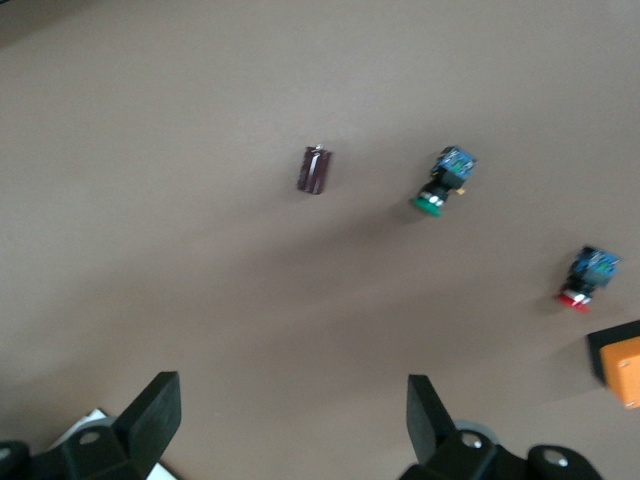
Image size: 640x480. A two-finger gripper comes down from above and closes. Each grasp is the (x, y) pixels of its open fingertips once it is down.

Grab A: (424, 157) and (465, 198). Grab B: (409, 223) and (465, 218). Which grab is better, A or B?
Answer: A

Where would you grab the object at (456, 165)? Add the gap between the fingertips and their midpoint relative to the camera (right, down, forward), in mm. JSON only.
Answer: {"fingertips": [[421, 169], [465, 195]], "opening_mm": 63, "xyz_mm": [144, -70, 459]}

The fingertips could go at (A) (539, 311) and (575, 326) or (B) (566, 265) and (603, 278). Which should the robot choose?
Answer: B

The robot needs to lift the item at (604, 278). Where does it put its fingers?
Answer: [[558, 303], [611, 250]]

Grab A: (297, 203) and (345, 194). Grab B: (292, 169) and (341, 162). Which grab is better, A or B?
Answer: B

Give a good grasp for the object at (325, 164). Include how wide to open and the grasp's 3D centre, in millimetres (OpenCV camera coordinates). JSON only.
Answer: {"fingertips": [[294, 164], [335, 175]], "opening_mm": 51, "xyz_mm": [-9, -85, 461]}

